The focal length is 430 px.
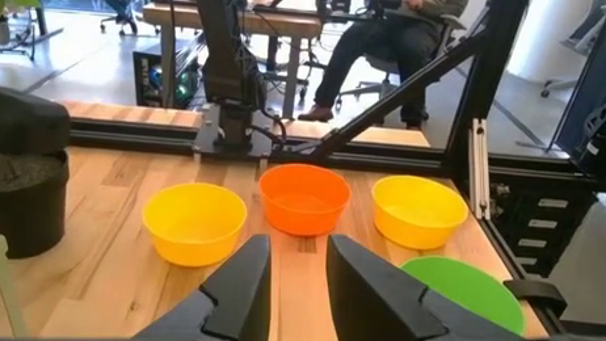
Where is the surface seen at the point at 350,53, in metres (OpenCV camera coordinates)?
(0.262, -0.661, 2.454)

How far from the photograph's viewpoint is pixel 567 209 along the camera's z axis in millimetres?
748

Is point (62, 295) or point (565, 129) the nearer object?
point (62, 295)

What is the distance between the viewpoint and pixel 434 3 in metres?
2.429

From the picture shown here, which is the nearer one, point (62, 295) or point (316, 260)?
point (62, 295)

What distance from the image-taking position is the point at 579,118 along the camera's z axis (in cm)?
308.9

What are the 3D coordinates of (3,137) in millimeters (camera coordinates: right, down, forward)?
(-144, -16, 191)

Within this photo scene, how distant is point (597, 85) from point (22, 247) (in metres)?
3.423

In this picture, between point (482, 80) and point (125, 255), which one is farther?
point (482, 80)

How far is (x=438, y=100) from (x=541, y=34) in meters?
1.352

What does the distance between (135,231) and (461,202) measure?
416mm

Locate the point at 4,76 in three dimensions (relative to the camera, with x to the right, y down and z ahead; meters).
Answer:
(-2.432, -0.768, 3.246)

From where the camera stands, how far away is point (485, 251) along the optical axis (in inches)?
22.13

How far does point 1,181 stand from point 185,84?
89.05 inches

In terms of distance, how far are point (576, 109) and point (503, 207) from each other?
290.2 cm

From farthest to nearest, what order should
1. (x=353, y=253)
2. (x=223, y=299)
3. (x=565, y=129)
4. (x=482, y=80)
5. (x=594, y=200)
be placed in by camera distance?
(x=565, y=129) > (x=594, y=200) > (x=482, y=80) > (x=353, y=253) > (x=223, y=299)

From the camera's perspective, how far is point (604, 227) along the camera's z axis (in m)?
2.448

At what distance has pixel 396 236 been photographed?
545 millimetres

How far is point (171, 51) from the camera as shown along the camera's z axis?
200.3 cm

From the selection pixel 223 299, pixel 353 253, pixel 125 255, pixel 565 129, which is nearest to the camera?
pixel 223 299

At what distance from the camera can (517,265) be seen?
537mm

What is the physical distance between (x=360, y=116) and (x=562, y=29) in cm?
402.3

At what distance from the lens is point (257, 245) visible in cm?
9.6
